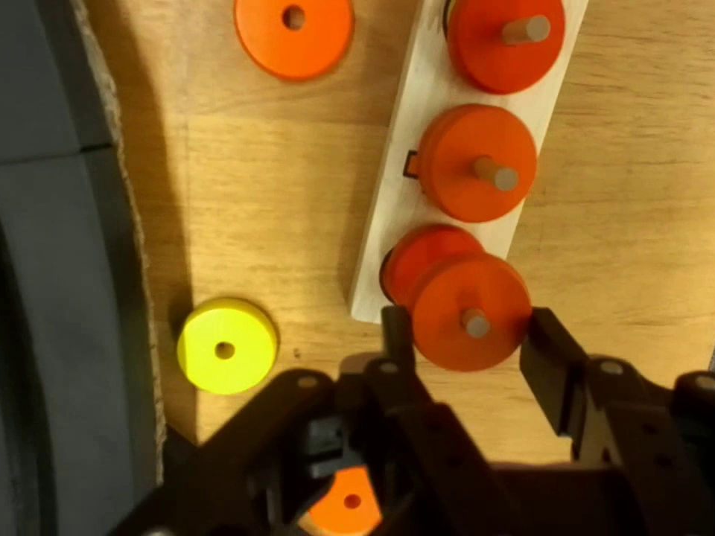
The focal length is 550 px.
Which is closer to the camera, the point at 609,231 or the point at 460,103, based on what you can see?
the point at 460,103

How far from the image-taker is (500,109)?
17.2 centimetres

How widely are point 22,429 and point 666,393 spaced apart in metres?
0.18

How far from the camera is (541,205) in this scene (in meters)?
0.21

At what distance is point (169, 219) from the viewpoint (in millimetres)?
199

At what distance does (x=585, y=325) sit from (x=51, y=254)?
20.3cm

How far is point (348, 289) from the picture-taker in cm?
21.6

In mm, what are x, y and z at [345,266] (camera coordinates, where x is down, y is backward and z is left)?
(0, -214, 5)

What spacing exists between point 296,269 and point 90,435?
88 mm

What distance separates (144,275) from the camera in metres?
0.17

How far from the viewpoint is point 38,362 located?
16.4 centimetres

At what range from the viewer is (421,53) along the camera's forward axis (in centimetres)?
18.1

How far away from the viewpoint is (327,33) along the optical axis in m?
0.18

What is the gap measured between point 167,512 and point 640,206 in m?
0.21

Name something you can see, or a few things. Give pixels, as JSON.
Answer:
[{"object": "orange-red ring", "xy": [450, 301]}]

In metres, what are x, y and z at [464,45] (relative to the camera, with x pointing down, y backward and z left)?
(-0.068, -0.166, -0.033)

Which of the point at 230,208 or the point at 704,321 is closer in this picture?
the point at 230,208
